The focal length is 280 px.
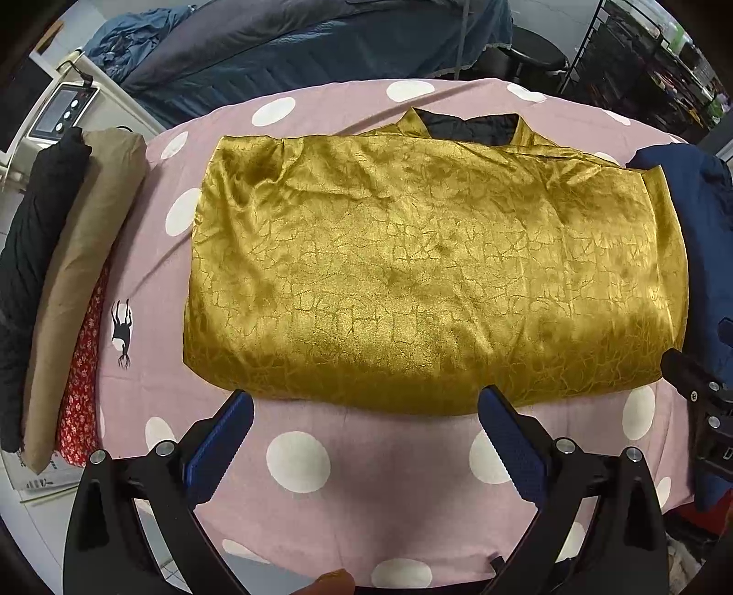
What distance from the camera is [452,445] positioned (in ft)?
0.698

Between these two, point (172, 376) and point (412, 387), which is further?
point (172, 376)

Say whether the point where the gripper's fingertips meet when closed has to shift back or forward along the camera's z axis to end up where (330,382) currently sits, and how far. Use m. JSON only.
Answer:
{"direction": "forward", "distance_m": 0.052}

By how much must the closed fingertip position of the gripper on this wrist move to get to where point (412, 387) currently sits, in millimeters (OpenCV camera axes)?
(32, 17, 49)

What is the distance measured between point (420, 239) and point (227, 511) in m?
0.321

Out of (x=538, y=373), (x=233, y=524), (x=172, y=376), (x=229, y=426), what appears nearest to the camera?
(x=229, y=426)

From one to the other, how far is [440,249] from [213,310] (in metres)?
0.167

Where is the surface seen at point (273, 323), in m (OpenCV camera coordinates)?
(-0.060, 0.010, 0.180)

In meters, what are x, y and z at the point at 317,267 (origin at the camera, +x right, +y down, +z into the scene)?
(-0.032, -0.028, 0.187)

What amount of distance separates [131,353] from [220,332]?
9.74 inches

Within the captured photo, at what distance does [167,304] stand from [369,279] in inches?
10.50

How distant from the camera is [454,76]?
635 mm

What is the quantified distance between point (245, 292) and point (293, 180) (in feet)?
0.319

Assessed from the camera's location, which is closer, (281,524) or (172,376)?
(281,524)

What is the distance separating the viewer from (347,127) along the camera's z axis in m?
0.293

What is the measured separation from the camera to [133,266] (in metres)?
0.312

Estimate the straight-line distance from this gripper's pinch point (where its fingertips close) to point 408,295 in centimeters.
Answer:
7.2

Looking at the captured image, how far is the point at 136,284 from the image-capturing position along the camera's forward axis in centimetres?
30.4

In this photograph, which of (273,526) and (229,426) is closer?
(229,426)

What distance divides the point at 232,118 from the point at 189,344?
0.365 meters

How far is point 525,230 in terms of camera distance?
0.567 ft

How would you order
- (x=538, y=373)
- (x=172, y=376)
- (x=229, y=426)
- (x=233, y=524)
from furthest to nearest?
(x=172, y=376) > (x=233, y=524) > (x=538, y=373) > (x=229, y=426)

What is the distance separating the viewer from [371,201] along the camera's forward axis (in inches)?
7.64

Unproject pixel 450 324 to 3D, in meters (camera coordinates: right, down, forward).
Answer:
(0.054, 0.010, 0.172)

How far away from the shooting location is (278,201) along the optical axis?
0.202 metres

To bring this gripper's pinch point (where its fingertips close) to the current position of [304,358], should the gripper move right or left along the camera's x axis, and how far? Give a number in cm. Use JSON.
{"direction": "left", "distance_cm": 3.9}

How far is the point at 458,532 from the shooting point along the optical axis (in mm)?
193
